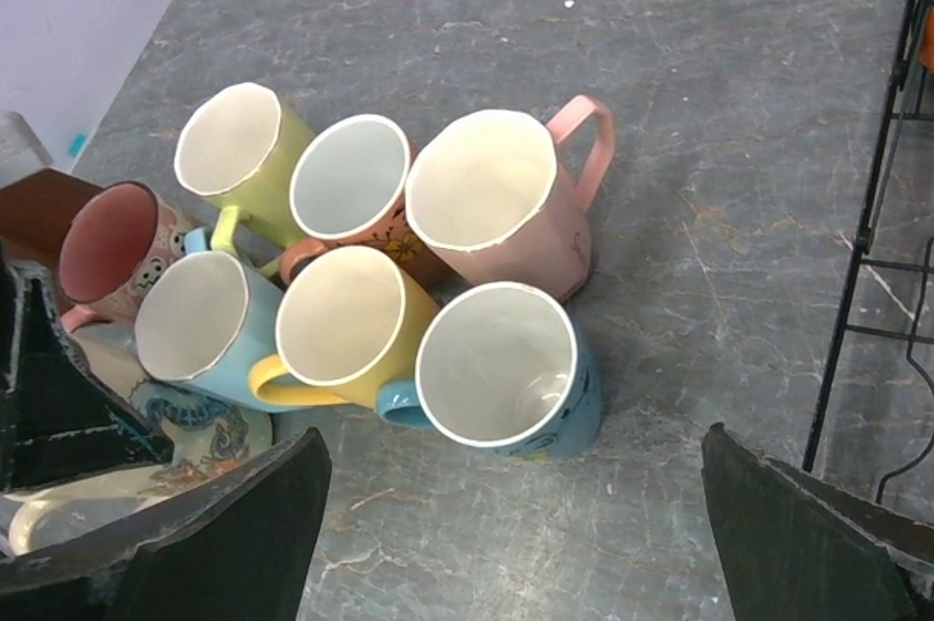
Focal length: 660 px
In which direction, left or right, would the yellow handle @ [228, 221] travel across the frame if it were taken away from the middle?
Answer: left
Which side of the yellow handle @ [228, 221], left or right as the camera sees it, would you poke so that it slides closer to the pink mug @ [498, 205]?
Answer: left
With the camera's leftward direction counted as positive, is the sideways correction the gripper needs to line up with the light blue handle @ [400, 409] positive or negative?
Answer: positive
